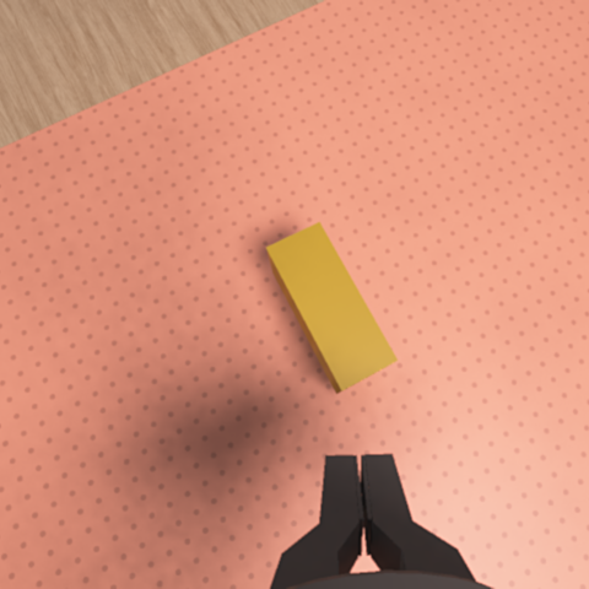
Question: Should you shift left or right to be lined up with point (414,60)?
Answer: right

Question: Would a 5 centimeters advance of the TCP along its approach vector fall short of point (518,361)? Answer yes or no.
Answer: yes

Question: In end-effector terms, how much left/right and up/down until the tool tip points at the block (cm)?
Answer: 0.6 centimeters left and 0.8 centimeters up

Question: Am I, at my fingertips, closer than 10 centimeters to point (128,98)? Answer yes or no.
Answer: no

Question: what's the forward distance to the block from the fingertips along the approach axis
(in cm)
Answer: 8.3 centimeters

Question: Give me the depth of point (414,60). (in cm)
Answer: 28.8 centimeters

